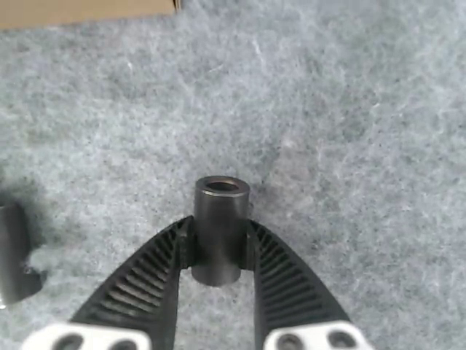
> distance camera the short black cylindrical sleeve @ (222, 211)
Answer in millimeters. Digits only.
109
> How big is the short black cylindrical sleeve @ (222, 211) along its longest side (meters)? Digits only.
0.039
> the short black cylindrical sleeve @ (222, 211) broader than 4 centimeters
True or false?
False
